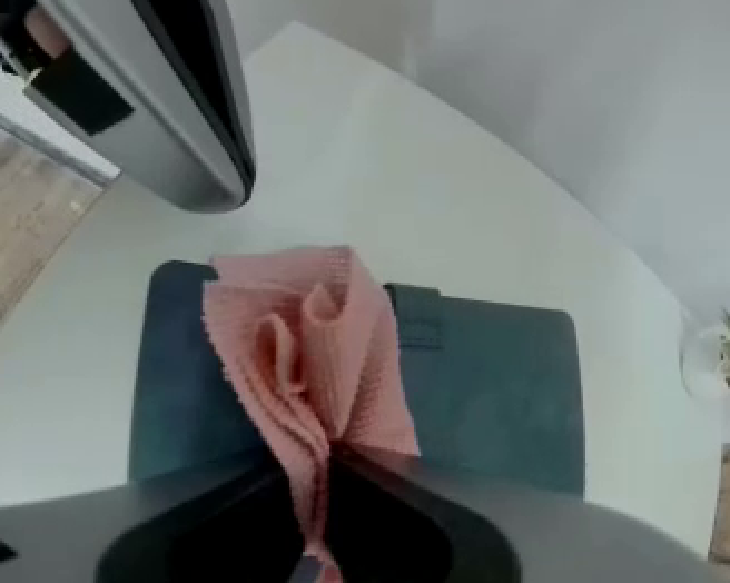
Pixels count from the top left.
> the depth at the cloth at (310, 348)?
4.2 inches.
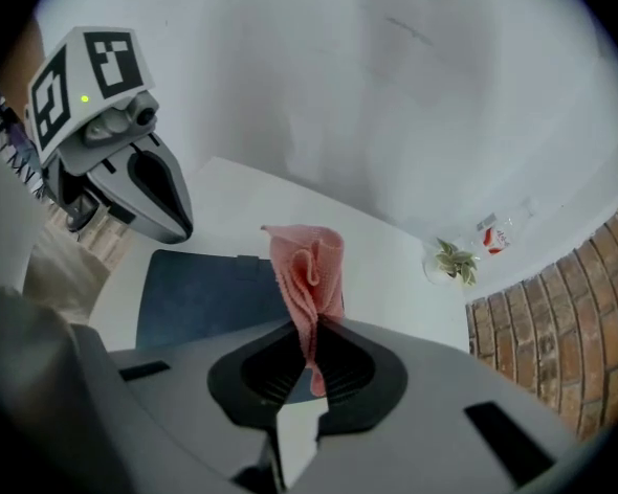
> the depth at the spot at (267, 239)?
7.9 inches.
